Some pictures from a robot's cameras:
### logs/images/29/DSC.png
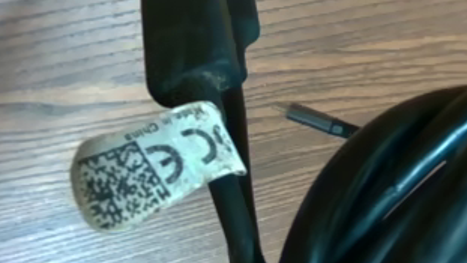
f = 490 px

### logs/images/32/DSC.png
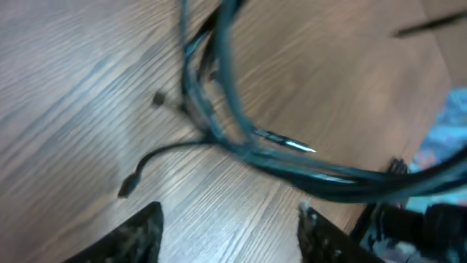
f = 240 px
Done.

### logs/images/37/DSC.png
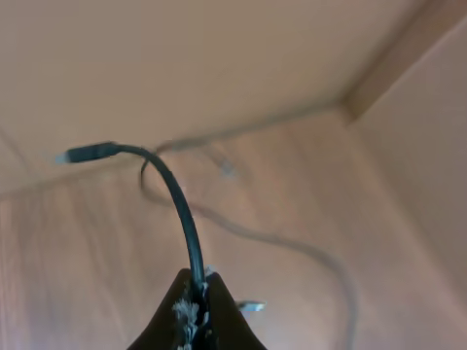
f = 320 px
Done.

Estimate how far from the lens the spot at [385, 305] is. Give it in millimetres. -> 537mm
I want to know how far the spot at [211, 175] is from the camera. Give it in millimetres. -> 571mm
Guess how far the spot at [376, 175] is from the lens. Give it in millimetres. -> 641mm
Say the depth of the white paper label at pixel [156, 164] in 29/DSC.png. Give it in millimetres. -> 75mm
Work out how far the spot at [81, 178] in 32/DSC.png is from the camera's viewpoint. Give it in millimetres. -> 255mm
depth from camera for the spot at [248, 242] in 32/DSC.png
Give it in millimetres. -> 350mm
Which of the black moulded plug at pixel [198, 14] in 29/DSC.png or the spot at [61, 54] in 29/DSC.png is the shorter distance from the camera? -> the black moulded plug at pixel [198, 14] in 29/DSC.png
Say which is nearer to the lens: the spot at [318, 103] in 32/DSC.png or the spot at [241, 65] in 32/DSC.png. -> the spot at [241, 65] in 32/DSC.png
